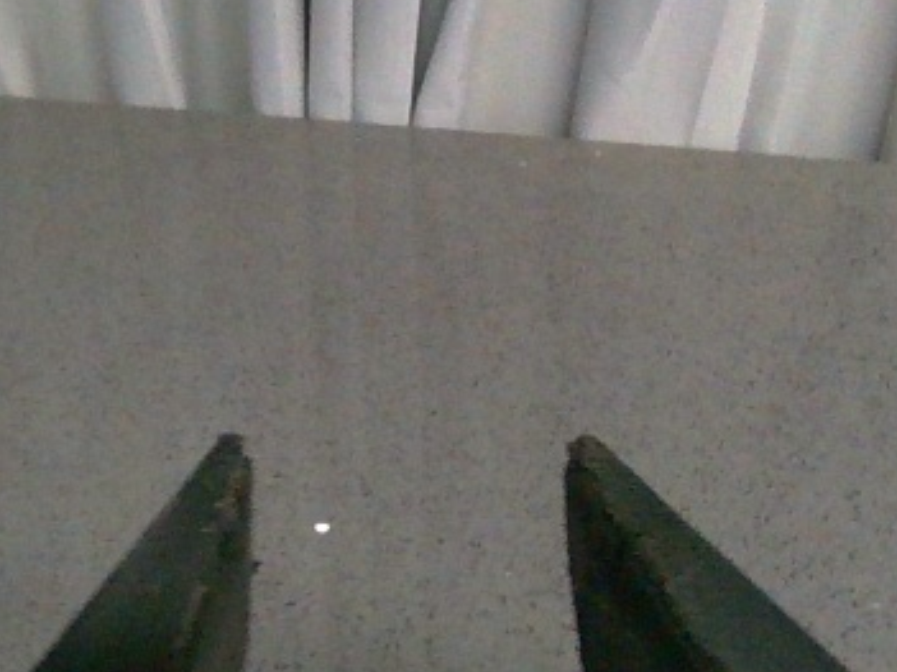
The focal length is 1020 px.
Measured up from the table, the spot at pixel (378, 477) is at 0.0 inches.
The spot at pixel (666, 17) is 3.6 inches above the table.
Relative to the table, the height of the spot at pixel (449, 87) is 1.3 inches.
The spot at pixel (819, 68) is 2.1 inches above the table.
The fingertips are 9.1 inches off the table.
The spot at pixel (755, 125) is 0.7 inches above the table.
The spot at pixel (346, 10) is 3.2 inches above the table.
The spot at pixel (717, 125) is 0.8 inches above the table.
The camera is 11.9 inches above the table.
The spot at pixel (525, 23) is 2.8 inches above the table.
